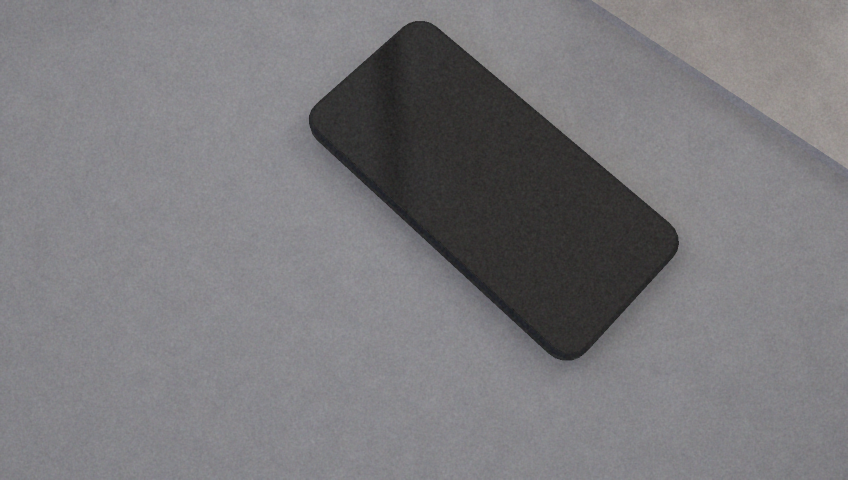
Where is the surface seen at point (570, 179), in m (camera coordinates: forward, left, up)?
(0.349, -0.062, 0.025)

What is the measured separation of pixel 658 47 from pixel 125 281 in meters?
0.253

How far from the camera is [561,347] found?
327mm

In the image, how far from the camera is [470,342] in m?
0.336

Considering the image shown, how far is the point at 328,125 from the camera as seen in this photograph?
1.169 ft

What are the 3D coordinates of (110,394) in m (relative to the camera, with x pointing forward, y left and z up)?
(0.328, 0.124, -0.061)

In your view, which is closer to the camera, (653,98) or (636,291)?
(636,291)

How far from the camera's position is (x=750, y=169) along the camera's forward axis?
36.0 centimetres

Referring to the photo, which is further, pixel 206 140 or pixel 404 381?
pixel 206 140

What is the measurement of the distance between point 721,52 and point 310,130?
0.611ft

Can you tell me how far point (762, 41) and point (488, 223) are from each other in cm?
15.3

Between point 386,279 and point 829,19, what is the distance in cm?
23.3

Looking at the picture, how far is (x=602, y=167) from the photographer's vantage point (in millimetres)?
352

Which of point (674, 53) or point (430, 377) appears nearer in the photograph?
point (430, 377)

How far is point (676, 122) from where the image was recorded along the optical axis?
1.205 ft

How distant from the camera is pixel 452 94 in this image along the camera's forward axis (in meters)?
0.361

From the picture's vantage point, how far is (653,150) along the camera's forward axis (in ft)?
1.190
